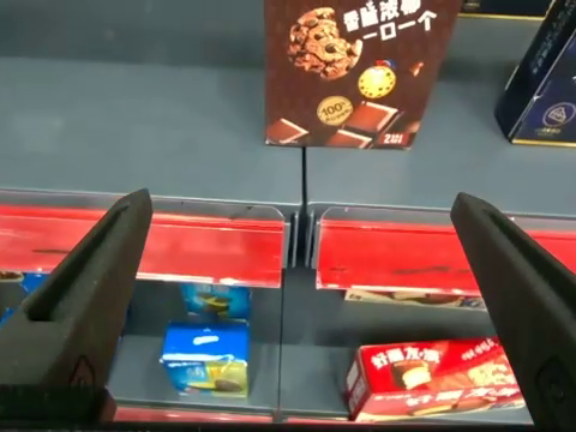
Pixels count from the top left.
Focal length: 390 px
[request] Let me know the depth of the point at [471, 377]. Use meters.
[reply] Looks like 0.379 meters.
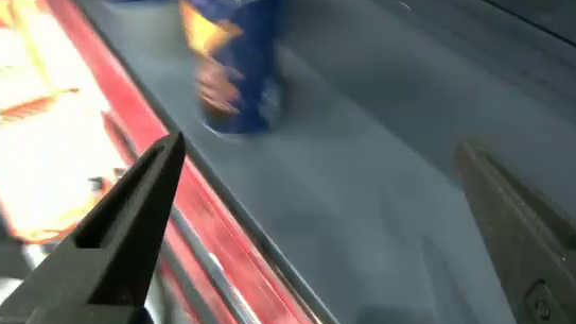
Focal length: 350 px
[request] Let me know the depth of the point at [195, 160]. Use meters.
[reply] Looks like 0.232 meters.
